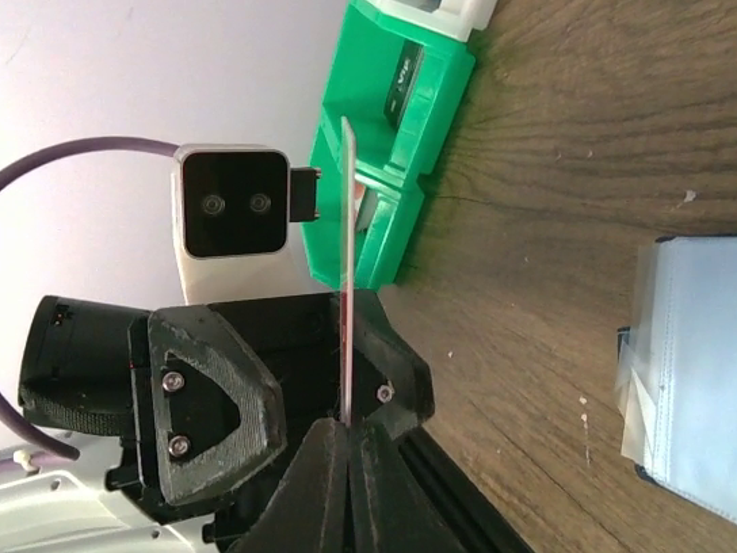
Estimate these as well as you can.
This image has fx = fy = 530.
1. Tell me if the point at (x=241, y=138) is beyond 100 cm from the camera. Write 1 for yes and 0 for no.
0
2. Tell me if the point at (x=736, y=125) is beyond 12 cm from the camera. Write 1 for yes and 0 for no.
1
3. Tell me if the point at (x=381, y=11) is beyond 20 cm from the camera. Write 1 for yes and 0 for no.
1
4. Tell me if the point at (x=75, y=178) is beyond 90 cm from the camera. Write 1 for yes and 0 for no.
0
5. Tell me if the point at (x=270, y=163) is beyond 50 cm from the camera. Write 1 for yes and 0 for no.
0
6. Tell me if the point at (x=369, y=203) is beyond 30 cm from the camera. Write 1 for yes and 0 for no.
1
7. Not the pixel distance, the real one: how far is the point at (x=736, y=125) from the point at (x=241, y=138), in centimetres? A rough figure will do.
The distance is about 55 cm.
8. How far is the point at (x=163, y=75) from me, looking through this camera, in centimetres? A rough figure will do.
61 cm, roughly.
